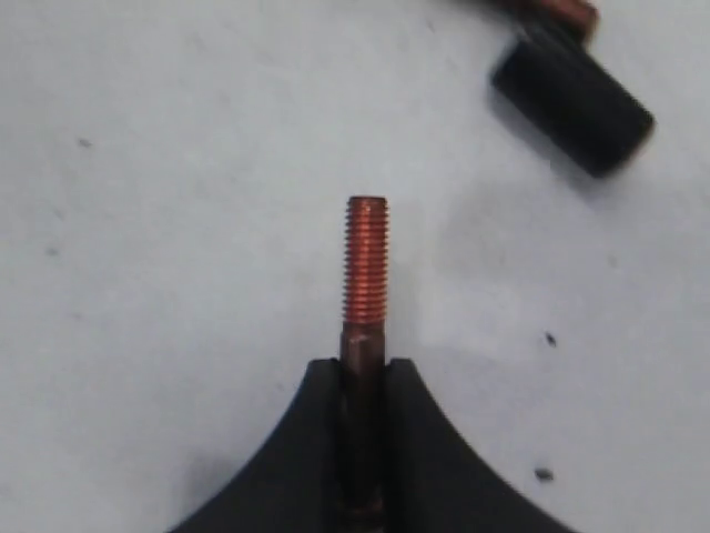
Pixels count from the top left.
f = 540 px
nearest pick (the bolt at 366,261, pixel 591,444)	the bolt at 366,261
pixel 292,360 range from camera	0.135m
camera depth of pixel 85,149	0.130m
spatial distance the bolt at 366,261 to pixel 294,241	0.036m
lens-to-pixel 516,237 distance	0.135m
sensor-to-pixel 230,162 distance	0.131m
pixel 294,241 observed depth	0.133m
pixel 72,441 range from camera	0.135m
